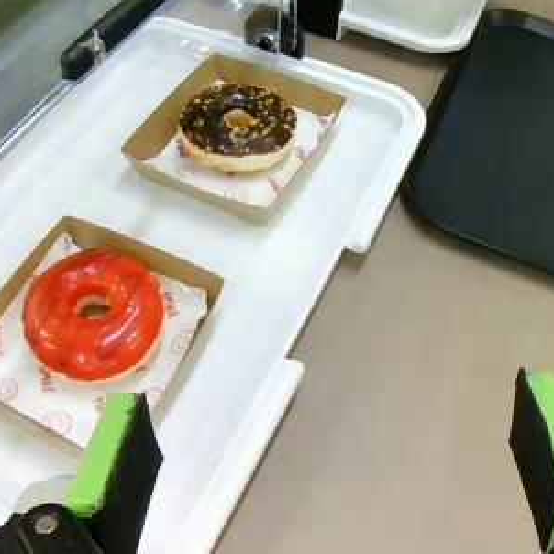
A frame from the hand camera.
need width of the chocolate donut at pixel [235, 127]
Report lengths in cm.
Something like 9.3 cm.
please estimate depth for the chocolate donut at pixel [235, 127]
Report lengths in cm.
Its depth is about 51.7 cm.
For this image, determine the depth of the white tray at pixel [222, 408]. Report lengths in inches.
Maybe 15.8 in.
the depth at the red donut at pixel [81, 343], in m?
The camera is 0.387 m from the red donut at pixel [81, 343].
